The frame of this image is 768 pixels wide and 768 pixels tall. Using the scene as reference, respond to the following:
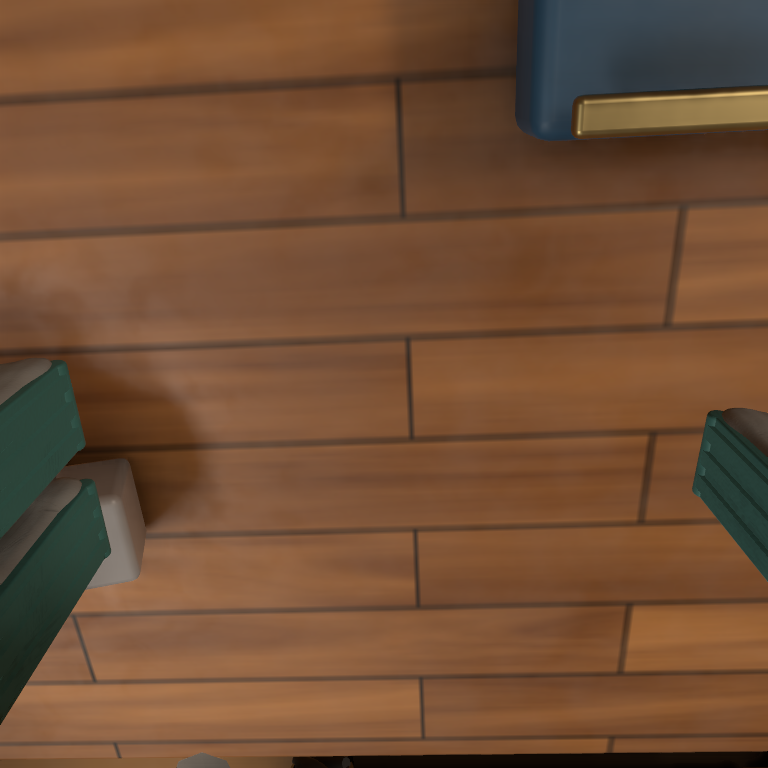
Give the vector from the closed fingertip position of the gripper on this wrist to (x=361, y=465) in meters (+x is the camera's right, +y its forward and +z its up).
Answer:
(-0.014, 0.238, -0.031)

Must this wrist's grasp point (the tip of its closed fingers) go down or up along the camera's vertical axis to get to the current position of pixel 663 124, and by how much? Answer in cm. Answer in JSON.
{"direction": "up", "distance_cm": 10.2}

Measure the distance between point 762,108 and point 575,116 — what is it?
6.1 centimetres

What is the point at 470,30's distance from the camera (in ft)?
0.915

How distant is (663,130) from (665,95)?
0.011 metres

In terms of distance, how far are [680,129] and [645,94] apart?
0.057ft

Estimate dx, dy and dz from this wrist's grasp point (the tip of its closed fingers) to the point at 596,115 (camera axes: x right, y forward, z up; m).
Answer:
(0.070, 0.091, 0.105)

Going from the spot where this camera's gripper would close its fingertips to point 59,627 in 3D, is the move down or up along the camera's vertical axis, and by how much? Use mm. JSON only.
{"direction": "down", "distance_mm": 30}

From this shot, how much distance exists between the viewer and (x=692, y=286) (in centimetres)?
32.3

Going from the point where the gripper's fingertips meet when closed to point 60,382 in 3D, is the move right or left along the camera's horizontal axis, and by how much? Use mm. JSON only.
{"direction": "left", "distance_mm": 60}

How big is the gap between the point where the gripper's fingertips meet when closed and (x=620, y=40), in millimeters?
189

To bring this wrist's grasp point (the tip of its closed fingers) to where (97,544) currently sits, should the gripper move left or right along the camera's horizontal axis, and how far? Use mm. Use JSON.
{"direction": "left", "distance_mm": 60}

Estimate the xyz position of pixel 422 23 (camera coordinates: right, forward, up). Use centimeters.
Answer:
(1.6, 27.8, 15.1)

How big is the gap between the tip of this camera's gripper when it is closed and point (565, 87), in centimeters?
17.7

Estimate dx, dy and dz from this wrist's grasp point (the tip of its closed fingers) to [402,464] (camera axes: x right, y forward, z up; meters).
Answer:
(0.008, 0.237, -0.031)

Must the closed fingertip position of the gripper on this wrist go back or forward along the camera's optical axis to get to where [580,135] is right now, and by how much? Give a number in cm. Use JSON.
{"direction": "forward", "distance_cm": 9.5}

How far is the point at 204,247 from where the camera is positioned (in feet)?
1.052

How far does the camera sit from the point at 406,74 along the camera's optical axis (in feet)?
0.940

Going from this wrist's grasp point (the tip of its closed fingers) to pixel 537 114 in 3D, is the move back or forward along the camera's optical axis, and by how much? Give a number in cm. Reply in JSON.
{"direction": "forward", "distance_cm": 11.6}

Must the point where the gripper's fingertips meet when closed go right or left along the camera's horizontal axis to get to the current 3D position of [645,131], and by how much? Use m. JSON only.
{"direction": "right", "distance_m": 0.087}
